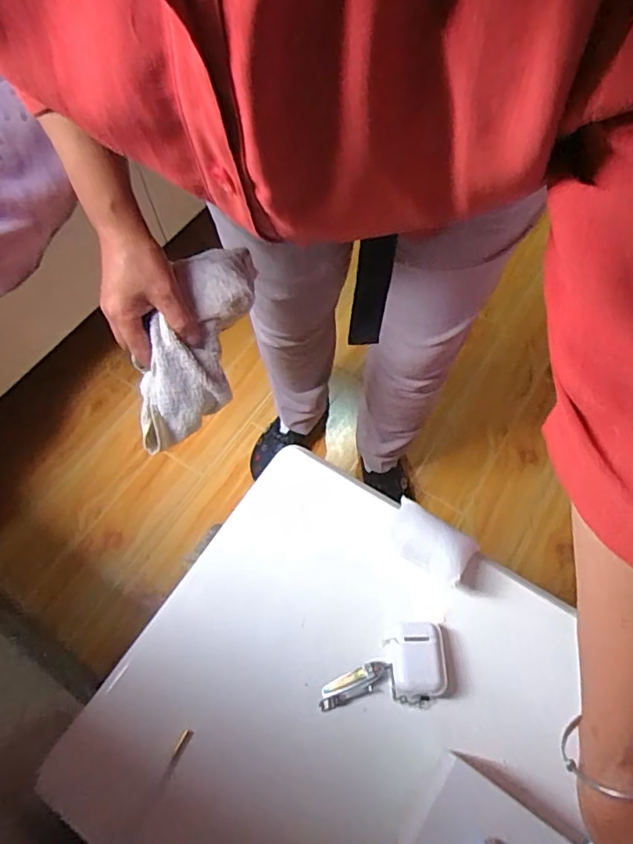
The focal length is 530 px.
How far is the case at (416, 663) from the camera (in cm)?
46.1
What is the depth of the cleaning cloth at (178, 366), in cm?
52.3
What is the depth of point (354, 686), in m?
0.46
